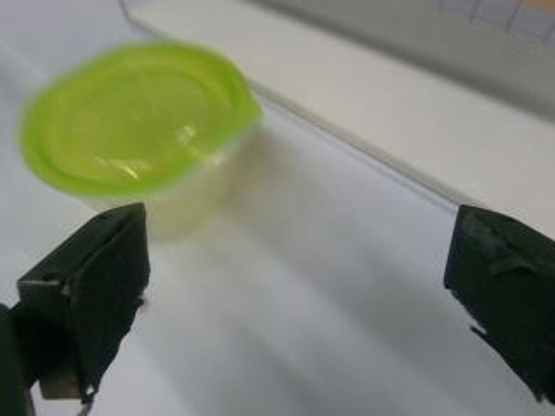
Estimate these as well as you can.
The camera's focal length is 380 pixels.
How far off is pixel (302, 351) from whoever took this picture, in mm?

approx. 163 mm

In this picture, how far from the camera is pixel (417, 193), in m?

approx. 0.211 m

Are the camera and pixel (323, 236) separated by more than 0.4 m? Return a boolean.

false

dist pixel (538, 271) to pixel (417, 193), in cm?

approx. 14.7 cm

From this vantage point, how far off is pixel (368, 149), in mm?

approx. 221 mm

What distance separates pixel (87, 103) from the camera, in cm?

approx. 17.8 cm

